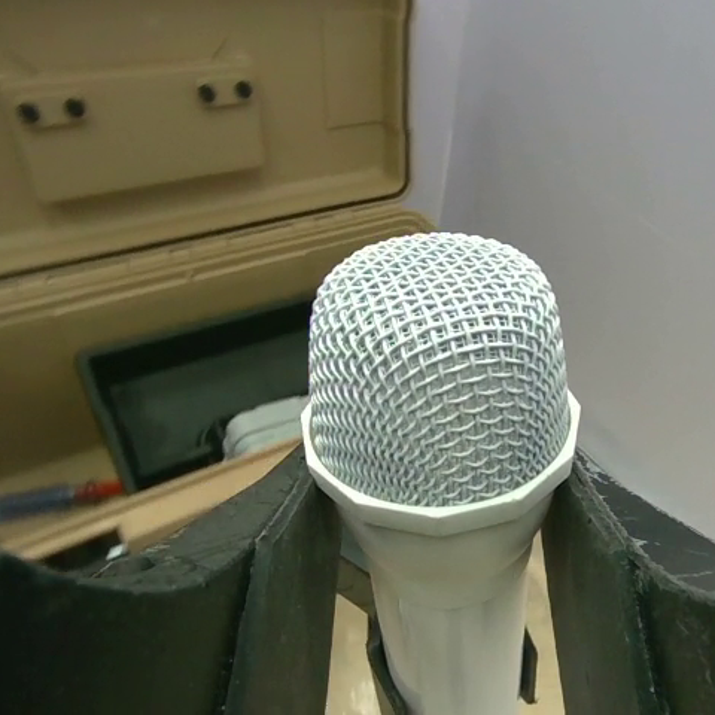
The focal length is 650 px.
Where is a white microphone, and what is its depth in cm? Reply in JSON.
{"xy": [440, 416], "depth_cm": 9.4}
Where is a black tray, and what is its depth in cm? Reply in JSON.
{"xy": [172, 380], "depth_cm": 55.2}
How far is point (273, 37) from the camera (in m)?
0.505
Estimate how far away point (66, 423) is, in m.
0.536
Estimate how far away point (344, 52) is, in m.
0.543
